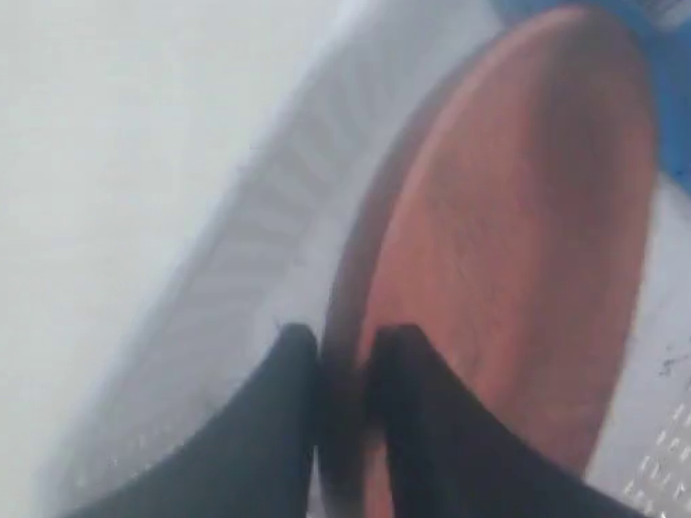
The spot at pixel (603, 503) nearer to the lens than the spot at pixel (213, 28)?
A) Yes
B) No
Answer: A
The spot at pixel (218, 392) nearer to the lens than the spot at pixel (374, 383)?
A) Yes
B) No
Answer: B
What's the camera depth reading for the spot at pixel (111, 26)?
A) 0.379 m
B) 0.246 m
C) 0.160 m
D) 0.584 m
Answer: B
Please compute the straight-line distance between the spot at pixel (213, 28) and the spot at pixel (102, 221).
A) 0.081 m
B) 0.141 m
Answer: A
Is the separation between the spot at pixel (125, 289) and the camera under 0.47 m?
A) No
B) Yes
Answer: B
i need the depth for the spot at pixel (102, 221)
A) 0.244 m
B) 0.815 m
C) 0.134 m
D) 0.446 m
Answer: A
How far is the spot at pixel (218, 392) to the spot at pixel (374, 383)?
A) 0.086 m
B) 0.201 m
C) 0.132 m
D) 0.307 m
Answer: C
